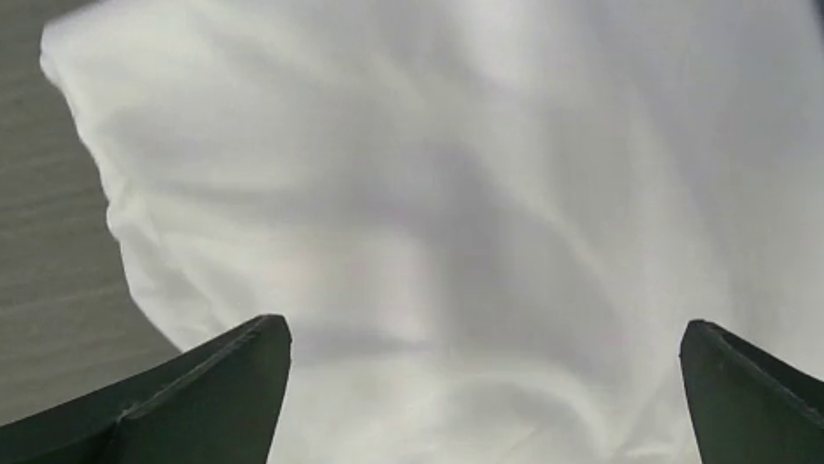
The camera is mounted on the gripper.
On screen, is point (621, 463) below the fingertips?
Yes.
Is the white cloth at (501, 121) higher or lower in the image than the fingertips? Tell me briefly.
The white cloth at (501, 121) is higher in the image.
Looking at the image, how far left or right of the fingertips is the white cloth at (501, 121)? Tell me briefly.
My estimate is 4 millimeters to the right.
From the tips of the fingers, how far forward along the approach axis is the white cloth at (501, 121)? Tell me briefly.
Around 77 millimeters forward.
